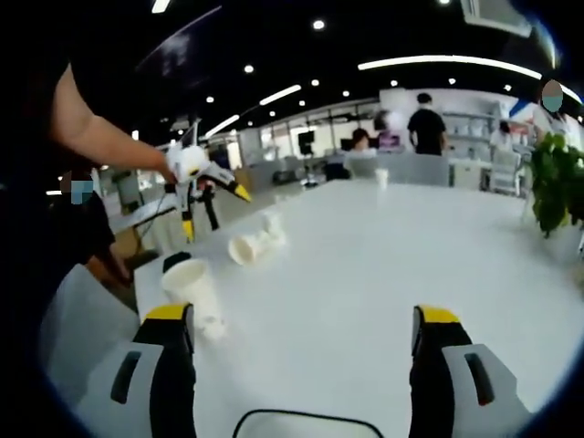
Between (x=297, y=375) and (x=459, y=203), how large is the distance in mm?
774

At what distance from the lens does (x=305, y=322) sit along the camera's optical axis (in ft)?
0.801

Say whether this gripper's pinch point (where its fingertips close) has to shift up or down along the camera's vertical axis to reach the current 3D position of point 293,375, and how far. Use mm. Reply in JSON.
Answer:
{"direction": "down", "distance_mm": 117}

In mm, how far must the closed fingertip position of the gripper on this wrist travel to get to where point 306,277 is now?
220

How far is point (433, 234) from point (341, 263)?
26.1 cm

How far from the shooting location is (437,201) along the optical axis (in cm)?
61.2

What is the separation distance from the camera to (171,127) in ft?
13.584

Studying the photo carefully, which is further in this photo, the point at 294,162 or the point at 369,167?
the point at 294,162

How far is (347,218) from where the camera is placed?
588mm

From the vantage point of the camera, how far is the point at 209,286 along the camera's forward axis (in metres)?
0.211

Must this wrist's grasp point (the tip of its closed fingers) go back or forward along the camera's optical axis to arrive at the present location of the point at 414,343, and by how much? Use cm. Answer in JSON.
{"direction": "back", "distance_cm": 5.8}

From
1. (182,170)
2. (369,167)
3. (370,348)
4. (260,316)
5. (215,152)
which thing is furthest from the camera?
(215,152)

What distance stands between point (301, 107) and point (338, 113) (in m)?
1.180

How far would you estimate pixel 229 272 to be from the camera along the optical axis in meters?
0.390

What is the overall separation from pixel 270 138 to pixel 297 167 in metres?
1.256

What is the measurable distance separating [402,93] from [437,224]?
4898 mm

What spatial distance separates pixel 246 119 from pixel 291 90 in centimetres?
201.9

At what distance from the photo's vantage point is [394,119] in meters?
2.486

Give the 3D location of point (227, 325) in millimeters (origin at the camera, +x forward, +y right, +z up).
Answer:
(248, -111, -157)

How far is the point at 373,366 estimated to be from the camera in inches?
6.26

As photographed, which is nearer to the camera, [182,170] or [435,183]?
[182,170]

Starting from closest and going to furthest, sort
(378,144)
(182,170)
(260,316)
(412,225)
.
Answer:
1. (260,316)
2. (182,170)
3. (412,225)
4. (378,144)

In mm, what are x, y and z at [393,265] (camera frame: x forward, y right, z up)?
(328, 175, -83)

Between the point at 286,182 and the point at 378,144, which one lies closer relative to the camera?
the point at 378,144

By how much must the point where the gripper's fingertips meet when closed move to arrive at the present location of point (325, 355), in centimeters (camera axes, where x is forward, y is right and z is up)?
(6.0, 1.8, -10.3)

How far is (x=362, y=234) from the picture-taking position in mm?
467

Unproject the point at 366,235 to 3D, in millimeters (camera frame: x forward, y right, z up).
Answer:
(461, 163, -35)
